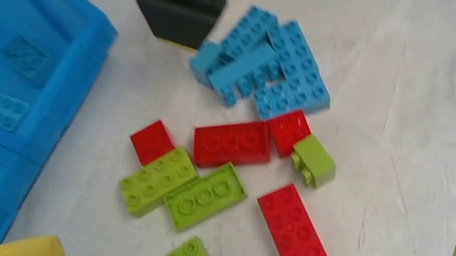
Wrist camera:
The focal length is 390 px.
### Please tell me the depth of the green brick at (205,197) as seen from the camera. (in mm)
Estimated at 322 mm.

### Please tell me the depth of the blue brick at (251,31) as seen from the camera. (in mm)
Estimated at 383 mm.

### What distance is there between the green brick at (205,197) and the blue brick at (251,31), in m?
Around 0.167 m.

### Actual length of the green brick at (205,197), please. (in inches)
around 2.5 in

